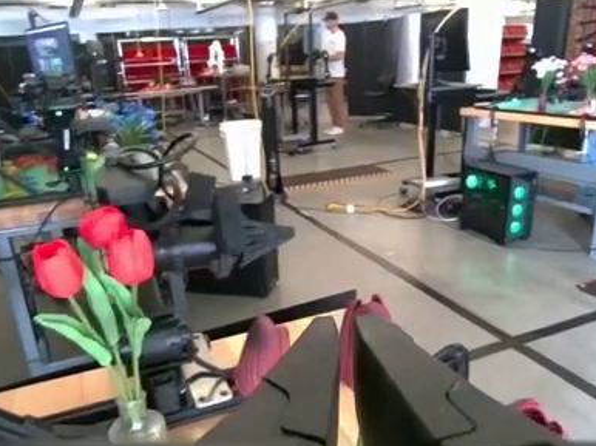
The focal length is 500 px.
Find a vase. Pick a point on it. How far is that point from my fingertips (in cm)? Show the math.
Where the fingertips would meet: pixel (336, 341), depth: about 10.9 cm
Vase: pixel (141, 423), depth: about 53.7 cm
Forward = object depth - fingertip depth = 53.7 - 10.9 = 42.8 cm
Right of the fingertips: about -17.0 cm
Down from the fingertips: about 16.2 cm
Distance = sqrt(forward^2 + right^2 + down^2) = sqrt(42.8^2 + (-17.0)^2 + 16.2^2) = 48.8 cm
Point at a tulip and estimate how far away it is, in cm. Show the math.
Position in the image: (59, 267)
Opposite edges: (34, 275), (82, 265)
Size in pixels = sqrt((82 - 34)^2 + (275 - 265)^2) = 49 px
Physical size: about 3.4 cm
Distance = focal length * physical size / size in pixels = 500 * 3.4 / 49 = 34.7 cm
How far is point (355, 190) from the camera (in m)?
4.822
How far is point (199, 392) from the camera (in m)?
0.711
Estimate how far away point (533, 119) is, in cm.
313.7
